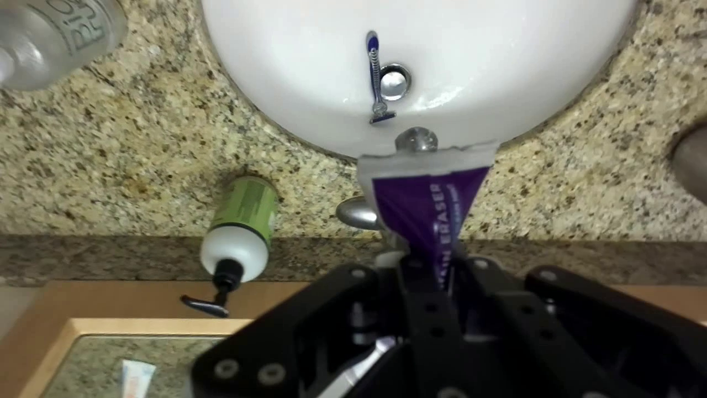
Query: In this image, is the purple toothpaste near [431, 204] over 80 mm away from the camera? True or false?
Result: true
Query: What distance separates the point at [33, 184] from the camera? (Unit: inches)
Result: Around 19.4 in.
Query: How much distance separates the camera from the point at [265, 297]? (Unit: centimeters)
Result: It's about 45.1 cm away.
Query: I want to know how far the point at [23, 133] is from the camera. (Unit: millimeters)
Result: Estimated at 452 mm.
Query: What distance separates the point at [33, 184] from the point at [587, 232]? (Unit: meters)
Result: Roughly 0.698 m.
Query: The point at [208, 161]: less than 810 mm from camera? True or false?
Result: true
